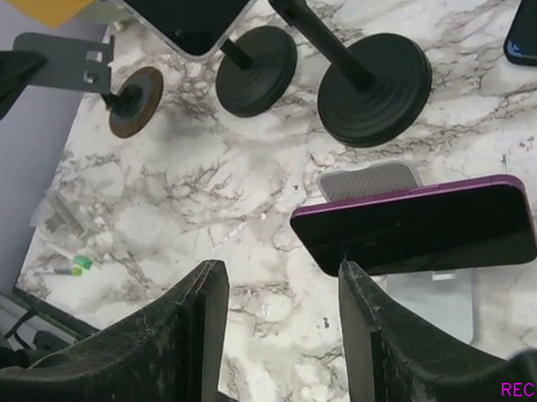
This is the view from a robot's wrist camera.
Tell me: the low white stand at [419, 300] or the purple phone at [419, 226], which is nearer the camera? the purple phone
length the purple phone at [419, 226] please approx. 14.4 cm
